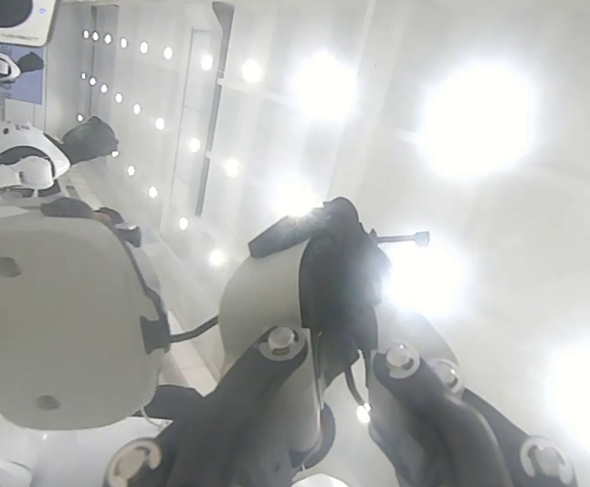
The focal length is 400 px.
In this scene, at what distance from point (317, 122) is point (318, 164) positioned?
25.73 inches

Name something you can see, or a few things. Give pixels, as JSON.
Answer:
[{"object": "thin black zip tie", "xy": [404, 239]}]

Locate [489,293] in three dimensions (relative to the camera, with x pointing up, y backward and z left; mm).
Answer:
(-594, -4491, -2339)

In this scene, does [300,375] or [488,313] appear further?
[488,313]

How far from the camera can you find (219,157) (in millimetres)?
6994

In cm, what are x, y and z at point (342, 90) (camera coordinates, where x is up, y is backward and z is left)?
(224.3, -600.4, -76.6)

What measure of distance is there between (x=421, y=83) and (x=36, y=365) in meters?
5.68

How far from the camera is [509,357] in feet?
14.20

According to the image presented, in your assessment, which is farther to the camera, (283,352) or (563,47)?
(563,47)

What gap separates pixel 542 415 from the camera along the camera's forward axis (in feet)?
13.47

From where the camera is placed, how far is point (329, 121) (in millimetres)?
6072

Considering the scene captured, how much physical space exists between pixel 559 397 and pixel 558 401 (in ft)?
0.17

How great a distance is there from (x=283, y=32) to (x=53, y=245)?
7459mm

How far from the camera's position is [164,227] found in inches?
280.71

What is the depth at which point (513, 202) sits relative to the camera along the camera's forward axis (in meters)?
4.34

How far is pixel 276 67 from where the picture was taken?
6.79m

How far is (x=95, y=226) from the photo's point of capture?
11.1cm

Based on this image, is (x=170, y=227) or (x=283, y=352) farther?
(x=170, y=227)
